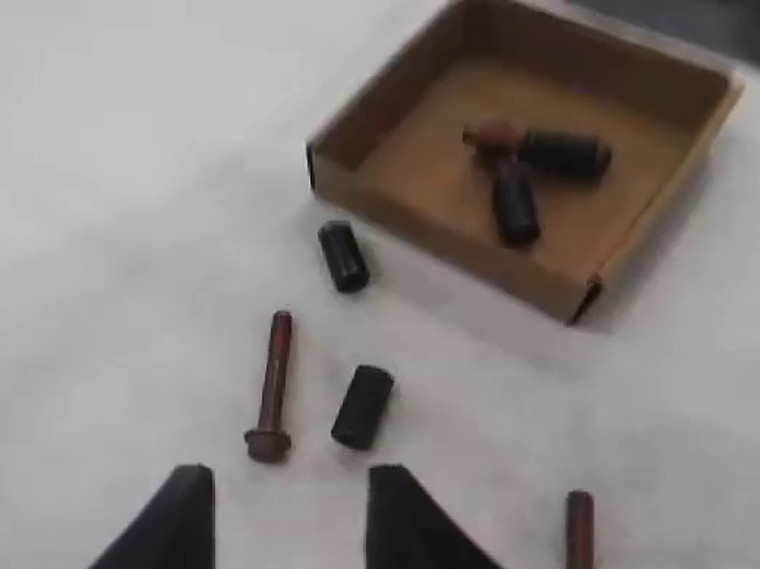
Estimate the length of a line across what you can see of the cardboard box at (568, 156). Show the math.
Real size ≈ 15.2 cm
Endpoints: (387, 64), (667, 207)
Size in pixels = √((667 - 387)² + (207 - 64)²) = 314 px
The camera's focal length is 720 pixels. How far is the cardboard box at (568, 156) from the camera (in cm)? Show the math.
Distance = focal length · real size / size in pixels = 720 · 15.2 / 314 = 34.9 cm
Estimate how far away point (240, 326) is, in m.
0.340
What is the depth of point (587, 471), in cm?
29.2
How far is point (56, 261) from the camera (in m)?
0.369
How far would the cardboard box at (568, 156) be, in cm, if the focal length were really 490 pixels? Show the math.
Distance = focal length · real size / size in pixels = 490 · 15.2 / 314 = 23.7 cm
